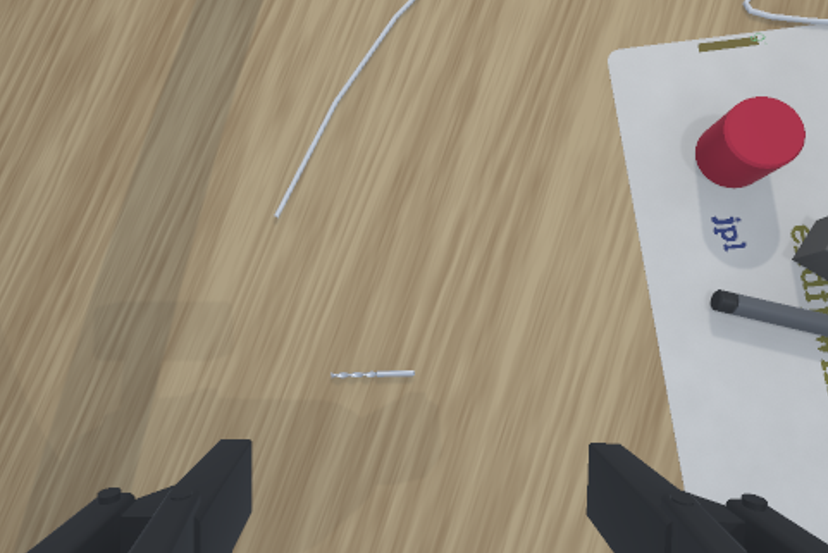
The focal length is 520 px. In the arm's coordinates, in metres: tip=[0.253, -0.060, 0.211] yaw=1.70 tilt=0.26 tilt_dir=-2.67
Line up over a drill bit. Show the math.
Drill bit: at (377, 374)
Spot straight below the gripper: (426, 419)
Error right in the image ≈ -0.029 m
Error up in the image ≈ 0.025 m
Image right, in the arm's axes = (cos(yaw), sin(yaw)) = (cos(1.70), sin(1.70)) = (-0.129, 0.992)
Image up, in the arm's axes = (-sin(yaw), cos(yaw)) = (-0.992, -0.129)
Move = error right · image right + error up · image up = -0.029 · (-0.129, 0.992) + 0.025 · (-0.992, -0.129) = (-0.021, -0.032) m
New position = tip + move = (0.253, -0.060) + (-0.021, -0.032) = (0.232, -0.092) m
Length of the move = √((-0.021)² + (-0.032)²) = 0.038 m
Already lined up (within 0.02 m)? 0.038 ≥ 0.02, so no
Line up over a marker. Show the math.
Marker: at (797, 317)
Spot straight below the gripper: (426, 419)
Error right in the image ≈ 0.202 m
Error up in the image ≈ 0.060 m
Image right, in the arm's axes = (cos(yaw), sin(yaw)) = (cos(1.70), sin(1.70)) = (-0.129, 0.992)
Image up, in the arm's axes = (-sin(yaw), cos(yaw)) = (-0.992, -0.129)
Move = error right · image right + error up · image up = 0.202 · (-0.129, 0.992) + 0.060 · (-0.992, -0.129) = (-0.086, 0.193) m
New position = tip + move = (0.253, -0.060) + (-0.086, 0.193) = (0.167, 0.133) m
Length of the move = √((-0.086)² + 0.193²) = 0.211 m
Already lined up (within 0.02 m)? 0.211 ≥ 0.02, so no
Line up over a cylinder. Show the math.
Cylinder: at (749, 142)
Spot straight below the gripper: (426, 419)
Error right in the image ≈ 0.174 m
Error up in the image ≈ 0.153 m
Image right, in the arm's axes = (cos(yaw), sin(yaw)) = (cos(1.70), sin(1.70)) = (-0.129, 0.992)
Image up, in the arm's axes = (-sin(yaw), cos(yaw)) = (-0.992, -0.129)
Move = error right · image right + error up · image up = 0.174 · (-0.129, 0.992) + 0.153 · (-0.992, -0.129) = (-0.174, 0.153) m
New position = tip + move = (0.253, -0.060) + (-0.174, 0.153) = (0.079, 0.093) m
Length of the move = √((-0.174)² + 0.153²) = 0.232 m
Already lined up (within 0.02 m)? 0.232 ≥ 0.02, so no
